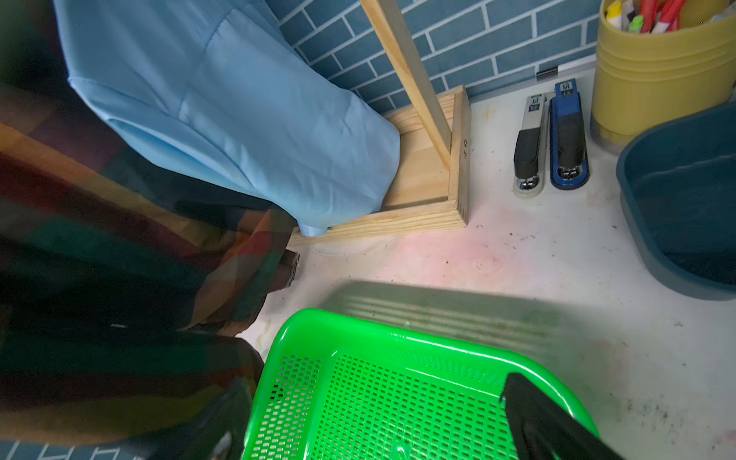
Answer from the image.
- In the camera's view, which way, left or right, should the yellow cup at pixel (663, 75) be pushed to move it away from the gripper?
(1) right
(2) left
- 1
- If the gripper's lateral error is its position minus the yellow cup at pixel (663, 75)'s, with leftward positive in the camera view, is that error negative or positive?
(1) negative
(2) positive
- 2
